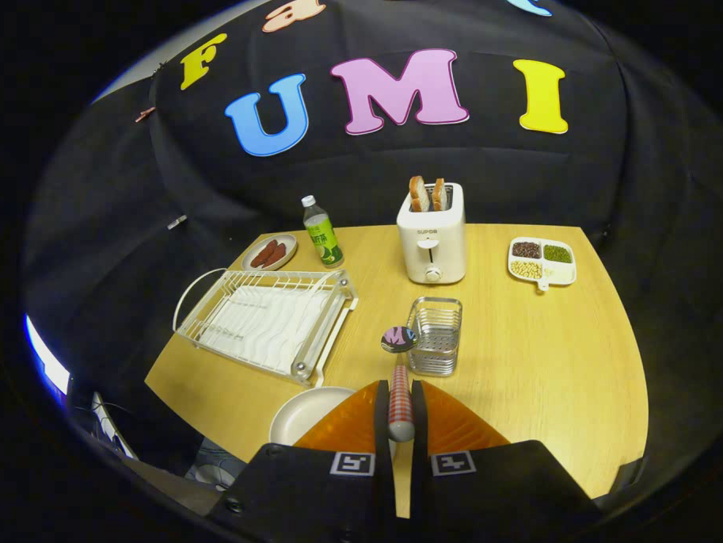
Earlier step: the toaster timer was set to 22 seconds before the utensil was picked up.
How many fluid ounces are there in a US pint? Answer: 16 fluid ounces
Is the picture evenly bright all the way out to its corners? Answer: No, the middle is well lit but the corners fade to black around the wide-angle view.
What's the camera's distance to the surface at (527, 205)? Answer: 673 millimetres
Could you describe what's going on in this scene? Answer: A gripper with orange parts is holding a utensil with a red patterned handle over a light wooden table. On the table are a toaster with bread in it, a dish rack, a green-labelled bottle, a metal basket and some plates of food. Behind it hangs a black cloth decorated with big colourful letters.
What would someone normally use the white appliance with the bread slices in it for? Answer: It's a toaster, used for browning slices of bread.
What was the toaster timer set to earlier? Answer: 22 seconds
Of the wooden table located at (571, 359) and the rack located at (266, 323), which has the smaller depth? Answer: The wooden table
